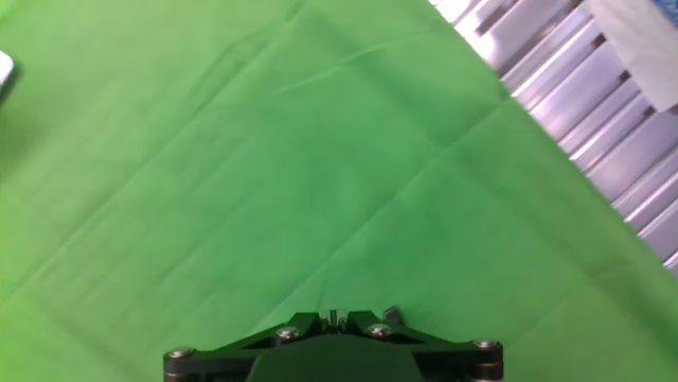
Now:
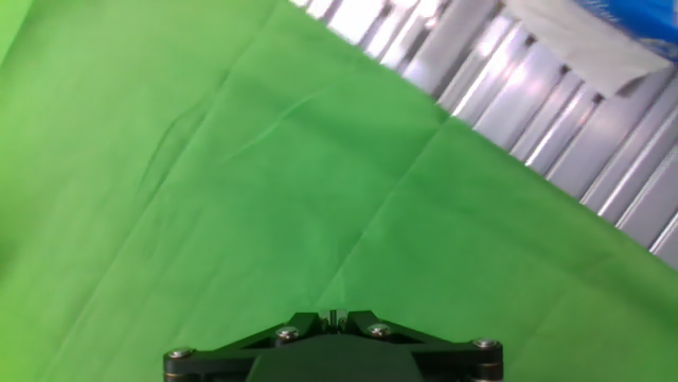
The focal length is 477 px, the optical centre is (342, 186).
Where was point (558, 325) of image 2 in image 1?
[563, 318]
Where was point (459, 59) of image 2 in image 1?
[529, 43]
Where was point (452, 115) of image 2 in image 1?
[513, 95]
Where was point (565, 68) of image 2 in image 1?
[626, 74]
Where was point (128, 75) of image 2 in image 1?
out of view
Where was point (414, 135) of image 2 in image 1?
[471, 107]
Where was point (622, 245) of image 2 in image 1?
[645, 253]
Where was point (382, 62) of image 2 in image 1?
[456, 29]
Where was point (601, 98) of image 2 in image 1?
[652, 111]
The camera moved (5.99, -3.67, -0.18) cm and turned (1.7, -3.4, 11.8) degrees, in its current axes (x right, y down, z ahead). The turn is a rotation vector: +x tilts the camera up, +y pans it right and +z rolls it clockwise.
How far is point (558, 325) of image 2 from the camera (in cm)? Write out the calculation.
Match in image 1: (563, 318)
Lens distortion: small
With the camera's turn undone = (563, 318) rotated by (-1.7, 3.4, -11.8) degrees = (625, 285)
Disparity in x = 625 - 558 = 67 px
Pixels from centre = 625 - 342 = 283 px
Depth = (focal length × move right - pixels from centre × move ahead) / disparity = (477 × 5.99 - 283 × (-0.18)) / 67 = (2857.23 - (-50.94)) / 67 = 2908.17 / 67 = 43.4 cm
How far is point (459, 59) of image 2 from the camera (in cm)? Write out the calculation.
Match in image 1: (529, 43)
Lens distortion: small
With the camera's turn undone = (529, 43) rotated by (-1.7, 3.4, -11.8) degrees = (528, 17)
Disparity in x = 528 - 459 = 69 px
Pixels from centre = 528 - 342 = 186 px
Depth = (focal length × move right - pixels from centre × move ahead) / disparity = (477 × 5.99 - 186 × (-0.18)) / 69 = (2857.23 - (-33.48)) / 69 = 2890.71 / 69 = 41.9 cm
